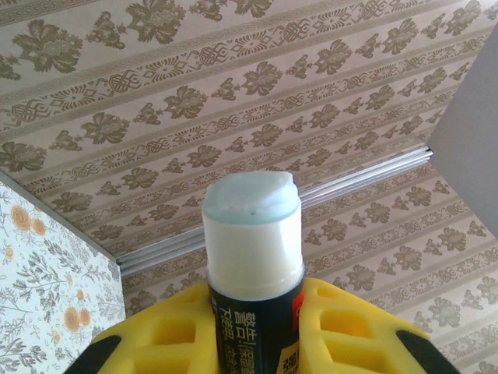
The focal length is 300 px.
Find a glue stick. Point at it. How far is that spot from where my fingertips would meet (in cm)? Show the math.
Where the fingertips would meet: pixel (257, 298), depth ~ 9.4 cm
Glue stick: pixel (251, 209), depth ~ 6.4 cm
Forward = object depth - fingertip depth = 6.4 - 9.4 = -3.0 cm
Right of the fingertips ~ -0.2 cm
Down from the fingertips ~ -3.0 cm
Distance = sqrt(forward**2 + right**2 + down**2) = sqrt((-3.0)**2 + (-0.2)**2 + (-3.0)**2) = 4.2 cm
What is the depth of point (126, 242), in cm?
77.1
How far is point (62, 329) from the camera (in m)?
0.460
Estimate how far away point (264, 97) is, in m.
0.557
